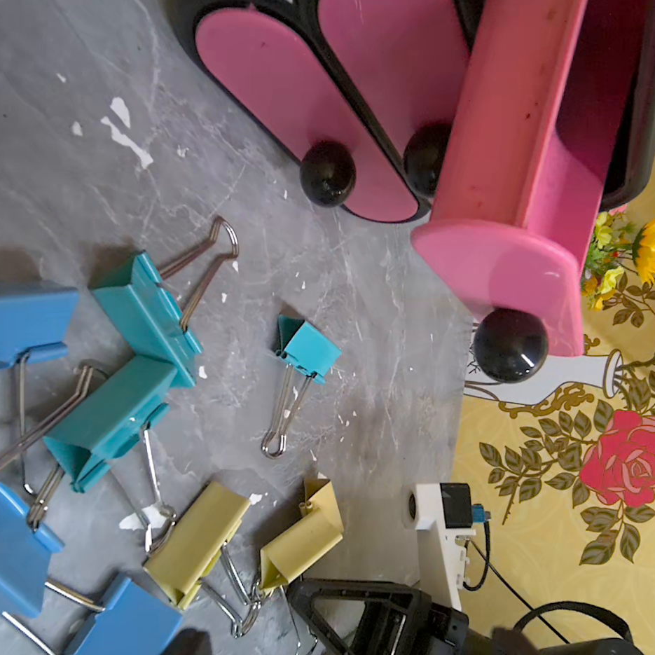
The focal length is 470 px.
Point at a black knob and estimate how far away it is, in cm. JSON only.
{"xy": [327, 164], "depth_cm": 24.4}
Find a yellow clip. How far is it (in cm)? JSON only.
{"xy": [182, 562], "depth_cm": 21.8}
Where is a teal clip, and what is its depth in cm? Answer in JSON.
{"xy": [94, 436], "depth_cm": 16.1}
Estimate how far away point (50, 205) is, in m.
0.162
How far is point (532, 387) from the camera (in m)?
0.722
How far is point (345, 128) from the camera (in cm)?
23.6
